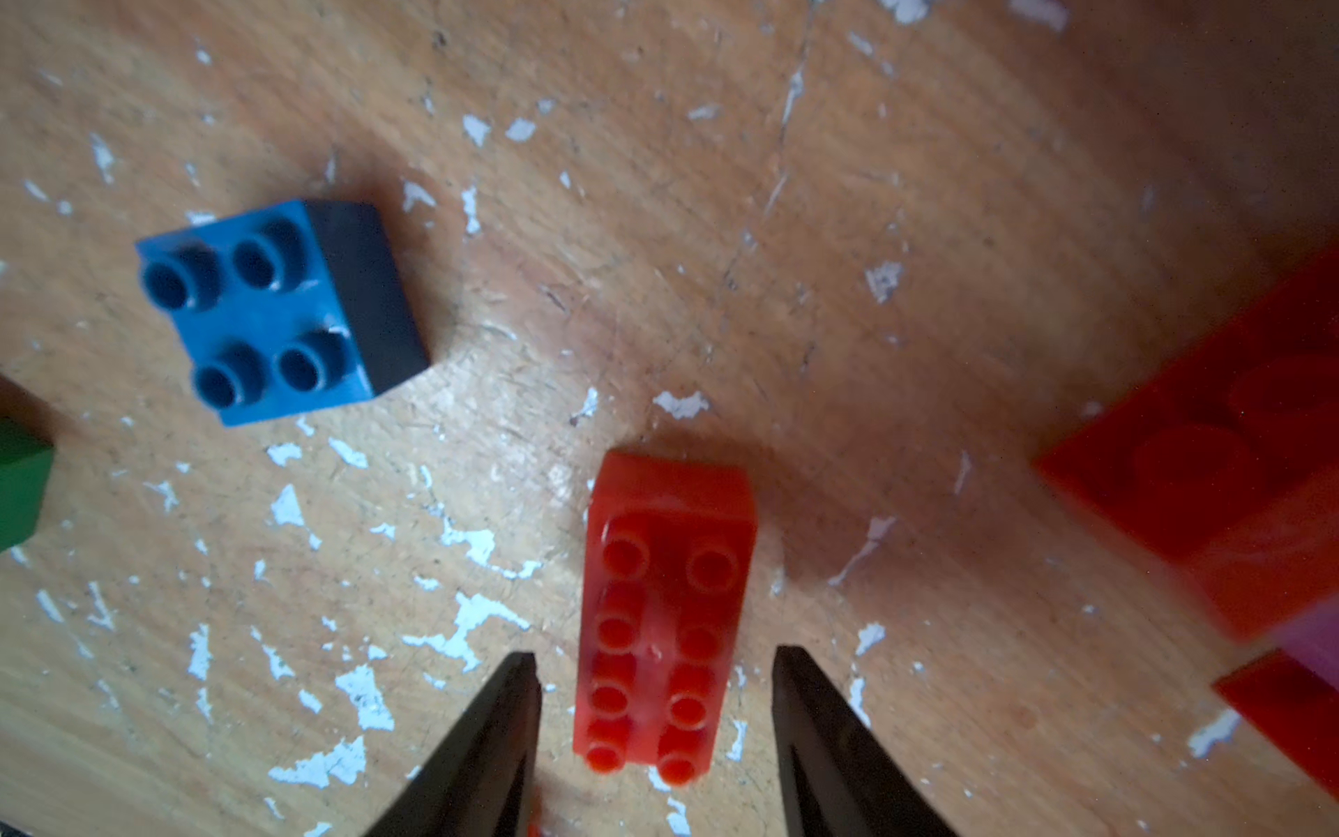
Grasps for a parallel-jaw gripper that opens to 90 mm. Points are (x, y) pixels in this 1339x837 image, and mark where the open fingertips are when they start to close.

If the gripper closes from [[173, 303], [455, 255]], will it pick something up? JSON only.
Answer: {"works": true}

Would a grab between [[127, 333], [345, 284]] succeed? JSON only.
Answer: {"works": false, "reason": "finger_hits_object"}

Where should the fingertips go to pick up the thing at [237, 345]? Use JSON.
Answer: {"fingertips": [[158, 349], [503, 271]]}

